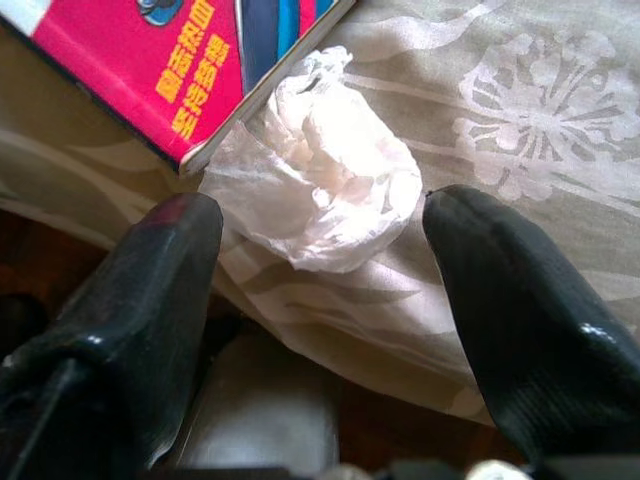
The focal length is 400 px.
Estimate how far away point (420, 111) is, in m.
0.12
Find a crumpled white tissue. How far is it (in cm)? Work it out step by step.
Location: (320, 190)
Opposite edges: (262, 113), (390, 241)
Size in pixels = sqrt((390 - 262)^2 + (241 - 113)^2) = 181 px
Real size ≈ 5.2 cm
Depth = focal length * real size / size in pixels = 400 * 5.2 / 181 = 11.5 cm
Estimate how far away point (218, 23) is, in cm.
10.8
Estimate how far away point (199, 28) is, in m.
0.11
